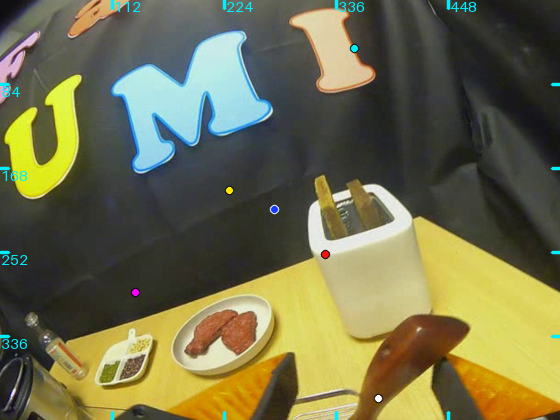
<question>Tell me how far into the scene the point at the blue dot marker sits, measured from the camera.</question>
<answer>Somewhere near 72 centimeters.</answer>
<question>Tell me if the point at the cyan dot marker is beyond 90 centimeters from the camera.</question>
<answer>No.</answer>
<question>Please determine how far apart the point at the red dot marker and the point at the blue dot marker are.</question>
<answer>About 43 centimeters apart.</answer>
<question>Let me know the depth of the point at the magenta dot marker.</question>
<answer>The point at the magenta dot marker sits about 71 centimeters away.</answer>
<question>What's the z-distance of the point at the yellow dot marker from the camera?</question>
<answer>The point at the yellow dot marker sits about 71 centimeters away.</answer>
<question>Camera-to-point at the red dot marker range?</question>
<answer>It's 30 centimeters away.</answer>
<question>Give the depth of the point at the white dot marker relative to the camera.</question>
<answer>11 centimeters from the camera.</answer>
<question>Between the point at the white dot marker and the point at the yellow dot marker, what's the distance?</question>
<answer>About 64 centimeters apart.</answer>
